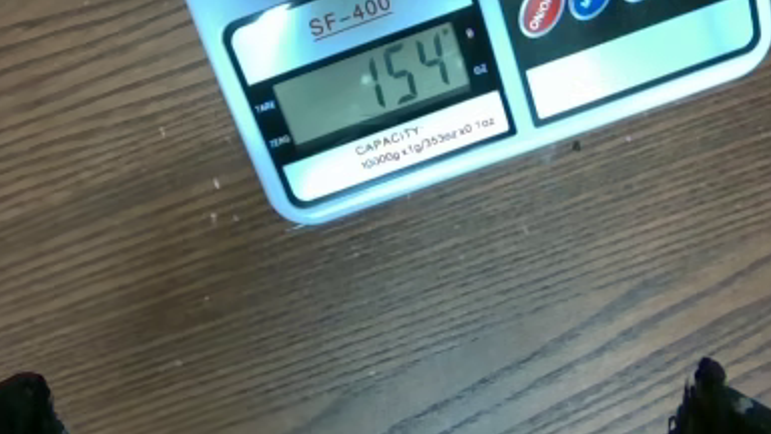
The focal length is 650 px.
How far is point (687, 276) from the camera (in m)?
0.213
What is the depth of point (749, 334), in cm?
21.7
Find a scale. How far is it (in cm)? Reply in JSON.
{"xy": [452, 11], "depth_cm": 17.7}
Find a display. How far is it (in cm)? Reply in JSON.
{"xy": [408, 71], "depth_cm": 18.1}
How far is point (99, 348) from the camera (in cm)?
21.3
